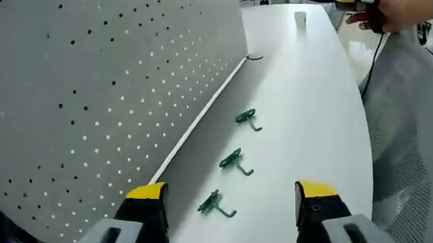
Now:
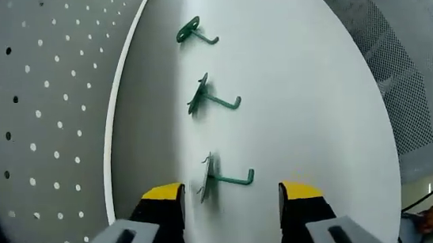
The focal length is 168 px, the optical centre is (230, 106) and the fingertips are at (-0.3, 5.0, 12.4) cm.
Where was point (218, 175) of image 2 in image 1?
[216, 204]
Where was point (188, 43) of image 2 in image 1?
[242, 126]
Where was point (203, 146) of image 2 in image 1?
[218, 187]
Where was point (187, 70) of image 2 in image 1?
[230, 146]
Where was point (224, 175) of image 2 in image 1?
[219, 206]
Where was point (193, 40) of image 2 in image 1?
[246, 124]
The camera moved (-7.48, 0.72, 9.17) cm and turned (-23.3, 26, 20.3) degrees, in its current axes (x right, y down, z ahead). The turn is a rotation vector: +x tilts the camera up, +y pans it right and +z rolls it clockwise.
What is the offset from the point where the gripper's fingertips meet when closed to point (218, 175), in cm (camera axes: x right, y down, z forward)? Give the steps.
Match in image 1: (216, 204)
Lens distortion: too large to triangulate
Estimated depth ≈ 14.0 cm
Right of the camera ≈ -1.0 cm
Down from the camera ≈ 6.2 cm
From the fingertips = (right, down, depth) − fingertips = (-1.0, 6.2, 14.0) − (-0.3, 5.0, 12.4) = (-0.7, 1.2, 1.6) cm
Between the fingers? no
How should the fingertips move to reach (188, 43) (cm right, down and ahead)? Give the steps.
Match in image 1: (242, 126)
Lens distortion: too large to triangulate
Estimated depth ≈ 20.3 cm
Right of the camera ≈ -5.4 cm
Down from the camera ≈ -8.1 cm
From the fingertips = (right, down, depth) − fingertips = (-5.4, -8.1, 20.3) − (-0.3, 5.0, 12.4) = (-5.1, -13.1, 7.9) cm
Between the fingers? no
